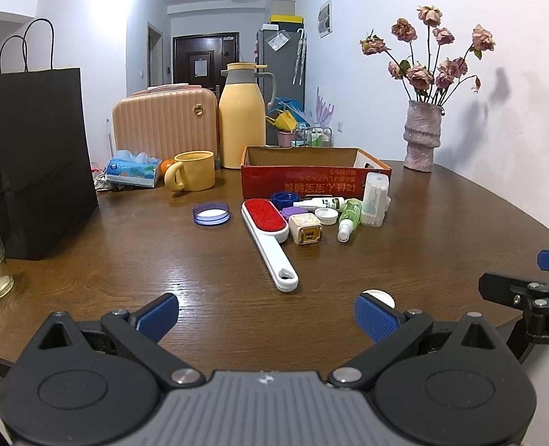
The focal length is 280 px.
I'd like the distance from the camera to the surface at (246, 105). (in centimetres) 72.1
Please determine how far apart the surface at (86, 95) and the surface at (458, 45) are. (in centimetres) 322.1
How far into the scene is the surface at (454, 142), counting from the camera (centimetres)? 89.7
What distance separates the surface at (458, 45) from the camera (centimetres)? 72.6
